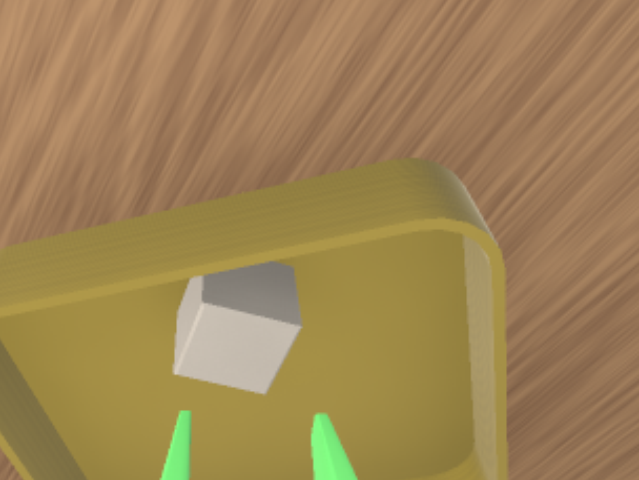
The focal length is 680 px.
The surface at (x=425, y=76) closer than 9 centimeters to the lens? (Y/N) N
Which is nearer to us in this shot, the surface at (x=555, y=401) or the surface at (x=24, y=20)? the surface at (x=24, y=20)
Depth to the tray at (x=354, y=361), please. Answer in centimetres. 18.2 centimeters
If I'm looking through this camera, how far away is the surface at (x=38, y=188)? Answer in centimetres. 14.4 centimeters
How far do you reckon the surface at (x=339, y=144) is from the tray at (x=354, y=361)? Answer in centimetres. 6.3 centimeters
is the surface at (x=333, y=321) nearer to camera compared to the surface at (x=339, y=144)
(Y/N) N
